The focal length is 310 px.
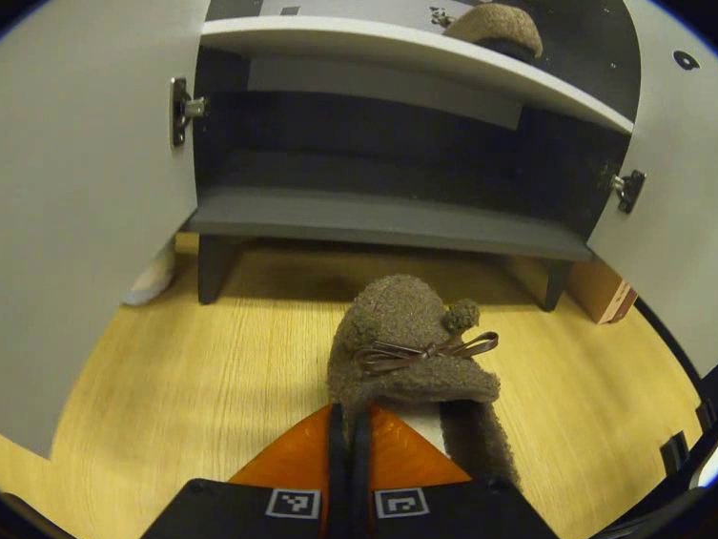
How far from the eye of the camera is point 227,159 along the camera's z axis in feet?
1.228

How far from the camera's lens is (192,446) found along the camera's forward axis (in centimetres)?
18.5

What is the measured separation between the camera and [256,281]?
36.7 centimetres

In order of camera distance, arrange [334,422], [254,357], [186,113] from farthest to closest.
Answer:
[254,357] > [186,113] > [334,422]

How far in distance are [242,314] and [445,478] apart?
0.294m

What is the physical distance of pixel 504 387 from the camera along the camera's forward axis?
0.939 feet

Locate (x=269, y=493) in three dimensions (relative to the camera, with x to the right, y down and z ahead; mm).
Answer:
(-24, 72, 61)

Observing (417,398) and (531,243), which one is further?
(531,243)

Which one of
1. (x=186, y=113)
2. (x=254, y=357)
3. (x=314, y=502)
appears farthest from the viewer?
(x=254, y=357)

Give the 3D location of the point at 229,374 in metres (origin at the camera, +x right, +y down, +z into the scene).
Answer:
(-0.123, 0.114, 0.256)

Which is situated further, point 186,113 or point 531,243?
point 531,243

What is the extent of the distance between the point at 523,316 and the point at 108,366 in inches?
20.59

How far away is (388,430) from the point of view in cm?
11.3

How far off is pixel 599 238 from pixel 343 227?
0.308m

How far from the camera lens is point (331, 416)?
12.5cm

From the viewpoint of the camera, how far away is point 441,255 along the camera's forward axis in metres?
0.489

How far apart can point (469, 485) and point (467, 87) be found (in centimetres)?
57.5

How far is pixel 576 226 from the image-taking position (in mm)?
330

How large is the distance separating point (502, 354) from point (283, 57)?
0.551 meters

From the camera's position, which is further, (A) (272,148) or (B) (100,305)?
(A) (272,148)

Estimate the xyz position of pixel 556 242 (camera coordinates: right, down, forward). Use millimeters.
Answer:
(236, -36, 308)

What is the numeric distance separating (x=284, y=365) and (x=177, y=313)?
0.146 m

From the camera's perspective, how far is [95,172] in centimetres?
10.3
